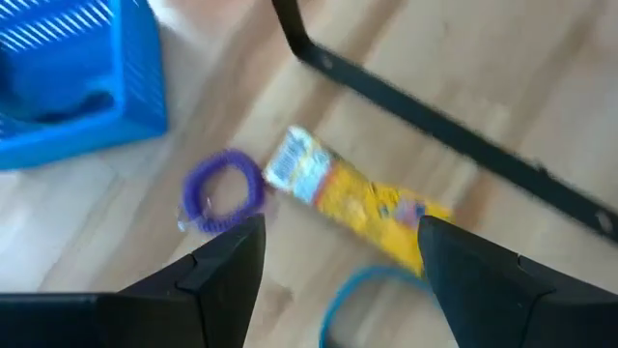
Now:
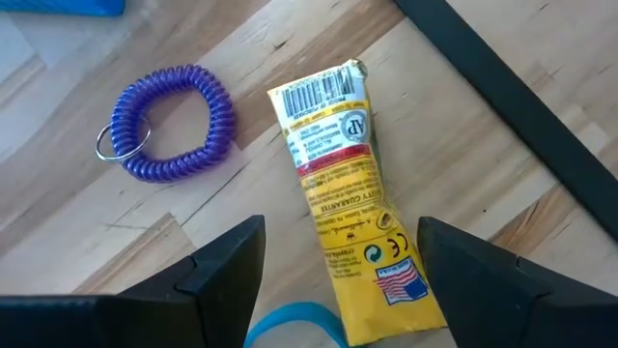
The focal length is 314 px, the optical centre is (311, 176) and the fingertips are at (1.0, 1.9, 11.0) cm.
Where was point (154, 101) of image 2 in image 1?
[205, 179]
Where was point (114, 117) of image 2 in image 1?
[182, 197]
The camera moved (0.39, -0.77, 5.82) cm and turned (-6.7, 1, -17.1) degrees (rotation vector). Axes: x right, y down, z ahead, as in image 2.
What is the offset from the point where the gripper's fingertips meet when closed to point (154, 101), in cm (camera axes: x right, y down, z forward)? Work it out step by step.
Same point in image 1: (205, 179)
Lens distortion: small
Corrected for the turn = (205, 179) rotated by (6.7, -1, 17.1) degrees = (207, 110)
Parallax in x = 207 - 154 = 53 px
Pixels from centre = 207 - 311 = -104 px
Depth = (focal length * move right - pixels from centre * move ahead) / parallax = (314 * 0.39 - (-104) * 5.82) / 53 = (122.46 - (-605.28)) / 53 = 727.74 / 53 = 13.7 cm
Right of the camera = (x - centre x) * depth / focal length = (154 - 311) * 13.7 / 314 = -6.9 cm
Down from the camera = (y - centre y) * depth / focal length = (101 - 176) * 13.7 / 314 = -3.3 cm
From the fingertips = (right, down, depth) - fingertips = (-6.9, -3.3, 13.7) - (1.0, 1.9, 11.0) = (-7.9, -5.2, 2.7) cm
Between the fingers? no
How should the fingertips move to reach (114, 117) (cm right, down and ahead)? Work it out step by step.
Same point in image 1: (182, 197)
Lens distortion: small
Corrected for the turn = (182, 197) rotated by (6.7, -1, 17.1) degrees = (180, 121)
Parallax in x = 180 - 114 = 66 px
Pixels from centre = 180 - 311 = -131 px
Depth = (focal length * move right - pixels from centre * move ahead) / parallax = (314 * 0.39 - (-131) * 5.82) / 66 = (122.46 - (-762.42)) / 66 = 884.88 / 66 = 13.4 cm
Right of the camera = (x - centre x) * depth / focal length = (114 - 311) * 13.4 / 314 = -8.4 cm
Down from the camera = (y - centre y) * depth / focal length = (117 - 176) * 13.4 / 314 = -2.5 cm
From the fingertips = (right, down, depth) - fingertips = (-8.4, -2.5, 13.4) - (1.0, 1.9, 11.0) = (-9.4, -4.4, 2.4) cm
Between the fingers? no
